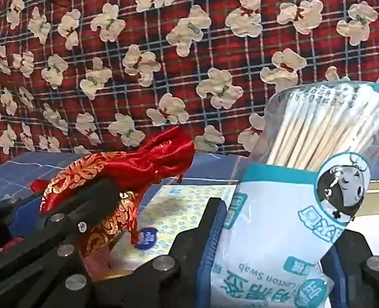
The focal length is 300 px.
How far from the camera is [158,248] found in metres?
0.216

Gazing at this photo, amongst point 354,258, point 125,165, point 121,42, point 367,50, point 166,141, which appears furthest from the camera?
point 121,42

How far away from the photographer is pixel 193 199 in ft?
0.920

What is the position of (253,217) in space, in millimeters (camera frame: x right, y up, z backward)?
(20, -20, -92)

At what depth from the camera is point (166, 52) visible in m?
0.483

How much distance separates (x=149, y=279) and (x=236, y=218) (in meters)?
0.035

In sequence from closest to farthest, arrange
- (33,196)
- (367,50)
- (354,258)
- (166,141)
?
(354,258)
(33,196)
(166,141)
(367,50)

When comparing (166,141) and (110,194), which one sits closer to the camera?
(110,194)

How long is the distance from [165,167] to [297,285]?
11.9 centimetres

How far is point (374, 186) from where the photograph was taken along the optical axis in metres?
0.269

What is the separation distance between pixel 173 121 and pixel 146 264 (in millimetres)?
458

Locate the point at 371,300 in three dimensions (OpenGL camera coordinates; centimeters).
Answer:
(4.5, -4.1, -6.2)

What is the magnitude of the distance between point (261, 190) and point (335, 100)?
43 mm

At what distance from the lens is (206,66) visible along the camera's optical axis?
47.7 centimetres

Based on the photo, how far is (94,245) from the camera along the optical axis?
0.149 m

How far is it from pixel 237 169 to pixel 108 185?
336mm

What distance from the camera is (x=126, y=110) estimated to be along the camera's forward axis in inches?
21.55

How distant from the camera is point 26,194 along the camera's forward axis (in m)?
0.449

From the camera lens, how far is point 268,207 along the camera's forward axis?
9.1cm

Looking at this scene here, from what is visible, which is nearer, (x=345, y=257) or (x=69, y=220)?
(x=345, y=257)

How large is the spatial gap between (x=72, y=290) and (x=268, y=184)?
0.228 ft

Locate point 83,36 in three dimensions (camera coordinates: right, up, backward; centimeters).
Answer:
(-21.2, 20.9, -51.2)

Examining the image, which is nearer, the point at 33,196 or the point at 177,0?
the point at 33,196
